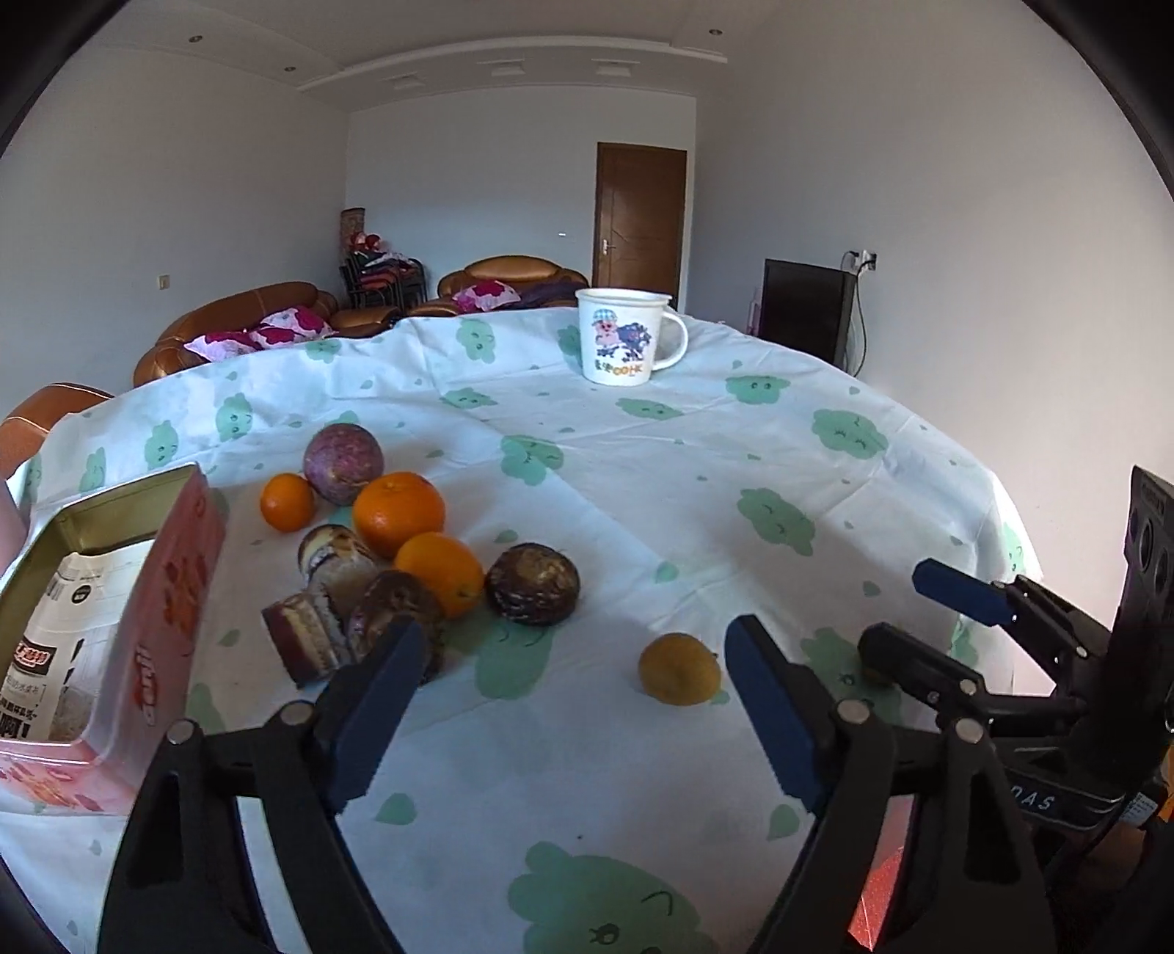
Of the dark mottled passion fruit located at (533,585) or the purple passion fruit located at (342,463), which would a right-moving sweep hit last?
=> The dark mottled passion fruit.
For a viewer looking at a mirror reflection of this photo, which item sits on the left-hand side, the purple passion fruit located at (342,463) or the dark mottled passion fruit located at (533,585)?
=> The dark mottled passion fruit.
